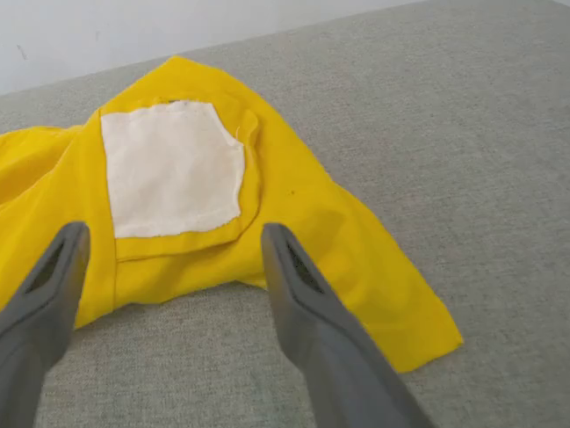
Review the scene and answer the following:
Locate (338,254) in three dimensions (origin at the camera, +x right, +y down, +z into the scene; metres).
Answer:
(0.018, 0.014, 0.167)

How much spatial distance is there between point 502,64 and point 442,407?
0.813 ft

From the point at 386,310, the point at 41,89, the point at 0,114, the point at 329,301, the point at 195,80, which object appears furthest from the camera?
the point at 41,89

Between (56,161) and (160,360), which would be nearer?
(160,360)

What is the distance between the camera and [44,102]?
0.341 metres

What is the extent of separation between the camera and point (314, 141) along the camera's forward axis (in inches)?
10.20

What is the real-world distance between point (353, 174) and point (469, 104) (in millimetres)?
98

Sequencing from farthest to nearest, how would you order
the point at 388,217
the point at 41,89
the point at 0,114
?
the point at 41,89 → the point at 0,114 → the point at 388,217

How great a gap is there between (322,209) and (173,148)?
0.066 metres

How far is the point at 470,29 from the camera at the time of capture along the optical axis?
0.373 metres

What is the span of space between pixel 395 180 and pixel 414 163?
0.017m

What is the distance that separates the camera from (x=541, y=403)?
163 mm

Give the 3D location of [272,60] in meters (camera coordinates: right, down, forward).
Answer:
(-0.010, -0.126, 0.355)

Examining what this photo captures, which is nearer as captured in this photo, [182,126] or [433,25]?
[182,126]

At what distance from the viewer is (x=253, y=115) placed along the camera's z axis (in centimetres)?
18.7

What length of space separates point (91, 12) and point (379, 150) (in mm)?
435

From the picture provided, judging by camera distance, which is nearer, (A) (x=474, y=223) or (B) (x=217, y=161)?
(B) (x=217, y=161)

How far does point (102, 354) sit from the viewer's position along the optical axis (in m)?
0.168

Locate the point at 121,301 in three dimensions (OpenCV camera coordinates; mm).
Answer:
(-64, 36, 166)

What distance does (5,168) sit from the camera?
0.622 ft

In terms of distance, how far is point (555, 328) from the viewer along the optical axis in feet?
0.594

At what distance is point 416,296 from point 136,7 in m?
0.494

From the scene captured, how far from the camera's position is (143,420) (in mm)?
154
